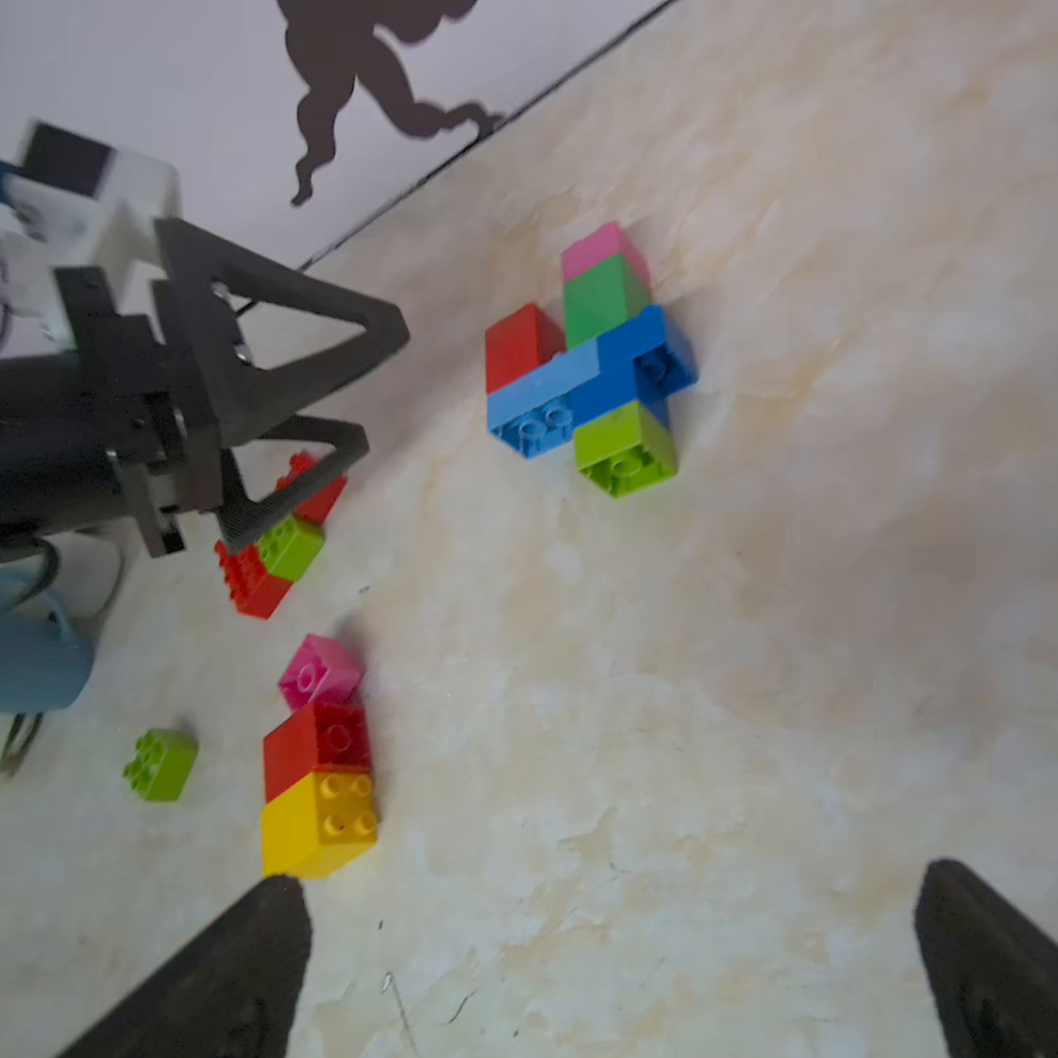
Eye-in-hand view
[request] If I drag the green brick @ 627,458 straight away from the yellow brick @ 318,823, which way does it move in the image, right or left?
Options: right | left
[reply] right
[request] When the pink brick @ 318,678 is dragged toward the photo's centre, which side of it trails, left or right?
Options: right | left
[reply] left
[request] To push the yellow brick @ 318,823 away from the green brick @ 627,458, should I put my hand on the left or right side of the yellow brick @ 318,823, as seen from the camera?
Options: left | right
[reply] right
